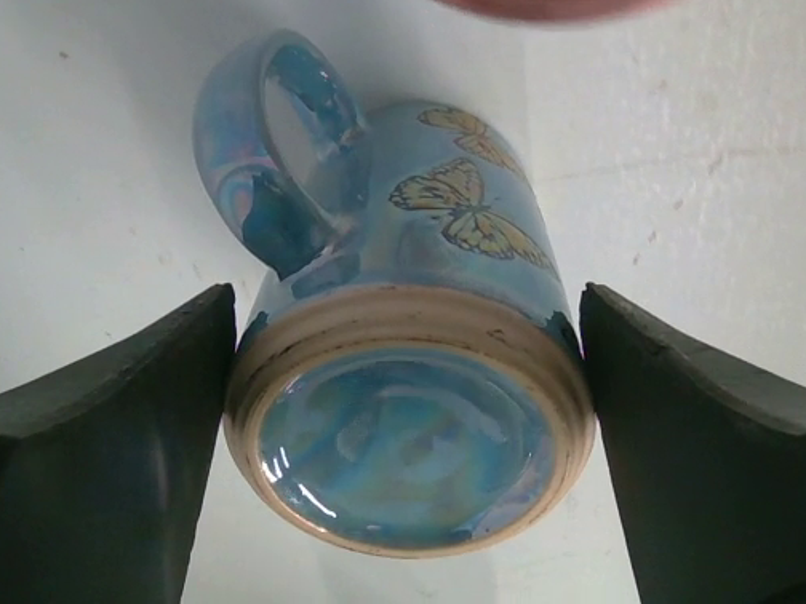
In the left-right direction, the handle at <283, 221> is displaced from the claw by 2.7 cm left.
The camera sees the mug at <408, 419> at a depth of 12.5 cm.
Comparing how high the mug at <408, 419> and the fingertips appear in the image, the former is lower.
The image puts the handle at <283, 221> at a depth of 13.4 cm.
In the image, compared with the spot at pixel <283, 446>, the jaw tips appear higher.
